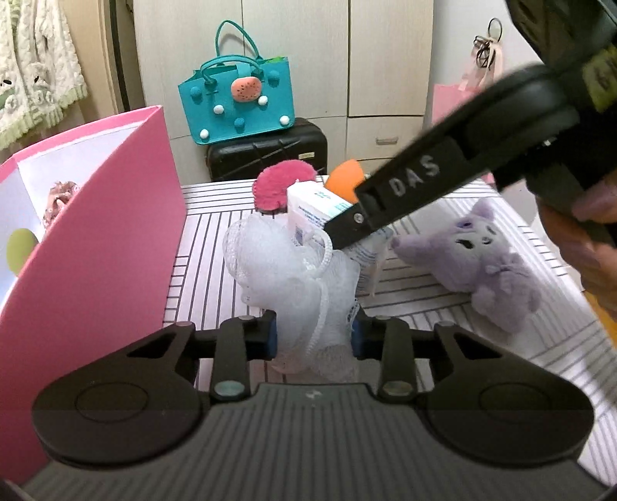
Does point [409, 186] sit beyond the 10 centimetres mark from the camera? no
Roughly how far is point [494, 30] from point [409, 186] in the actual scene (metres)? roughly 0.891 metres
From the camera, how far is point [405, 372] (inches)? roughly 2.6 inches
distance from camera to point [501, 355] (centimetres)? roughly 6.5 centimetres
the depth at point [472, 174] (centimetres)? roughly 6.5 centimetres
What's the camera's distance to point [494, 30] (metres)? roughly 0.532 metres
